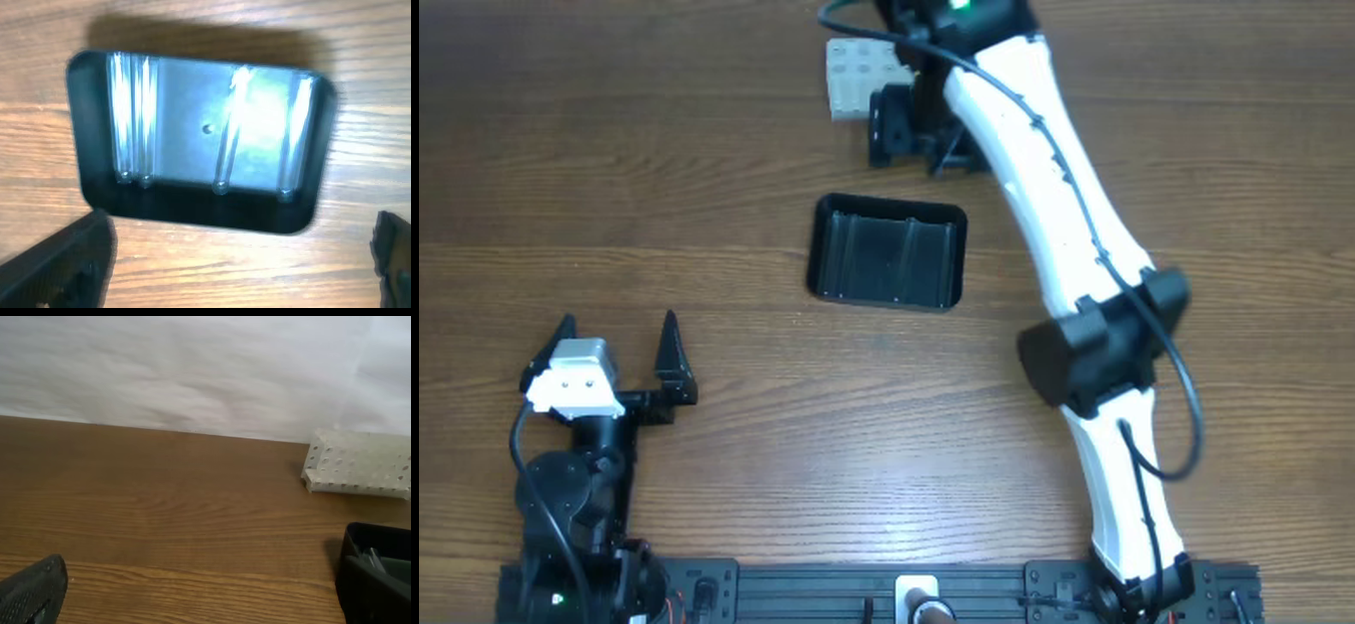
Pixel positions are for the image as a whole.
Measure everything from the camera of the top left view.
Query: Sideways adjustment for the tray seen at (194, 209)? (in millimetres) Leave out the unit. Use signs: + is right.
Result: -42
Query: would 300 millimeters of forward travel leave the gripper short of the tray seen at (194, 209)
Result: No
